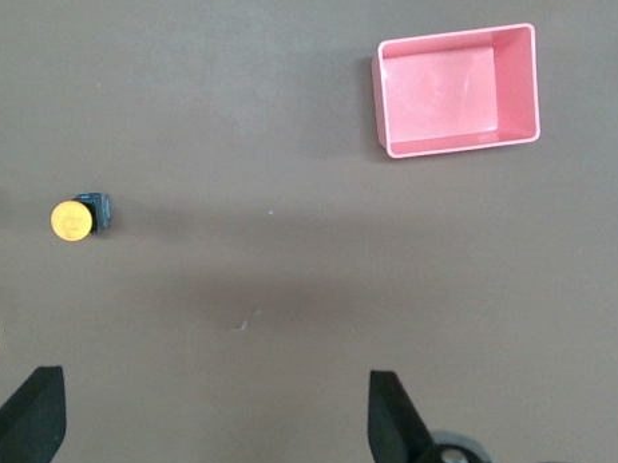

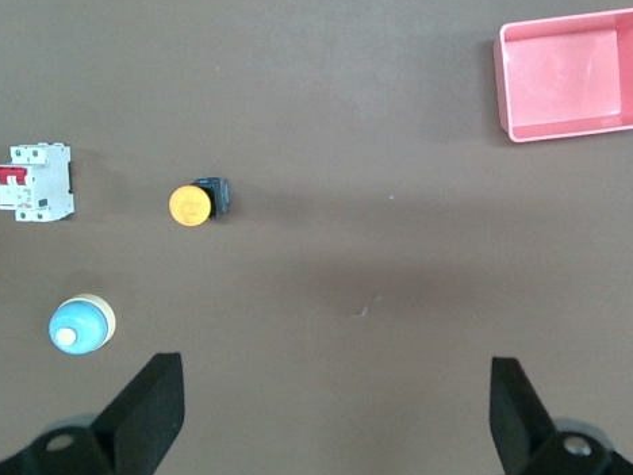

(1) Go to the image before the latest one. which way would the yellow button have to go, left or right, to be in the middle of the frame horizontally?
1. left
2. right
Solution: 2
